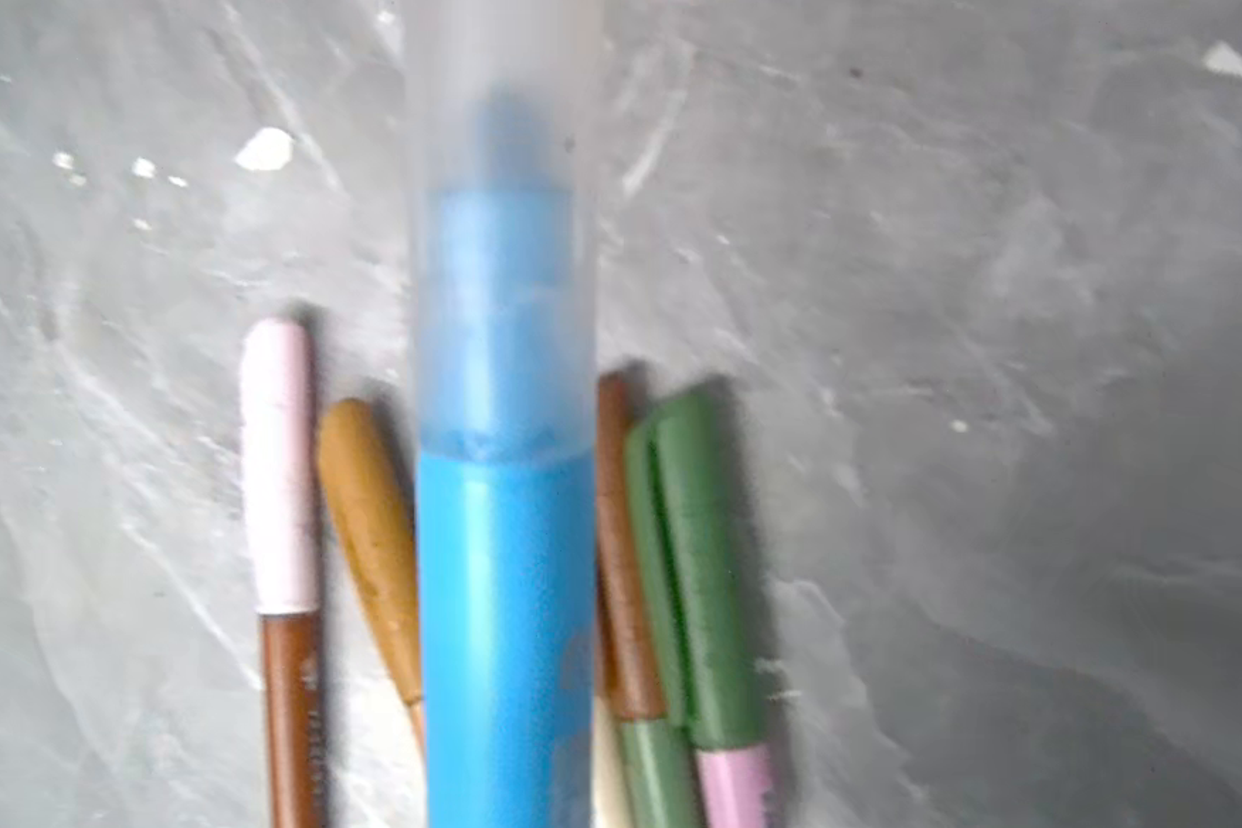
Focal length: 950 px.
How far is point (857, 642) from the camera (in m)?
0.164
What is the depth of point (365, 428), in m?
0.195
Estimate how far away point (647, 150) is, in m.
0.178
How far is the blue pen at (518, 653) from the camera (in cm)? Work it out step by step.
Physical size ≈ 1.4 cm
Edge pixels: (423, 653), (593, 653)
Size in the image = 593 - 423 = 170 px
Depth = focal length * physical size / size in the image = 950 * 1.4 / 170 = 7.8 cm
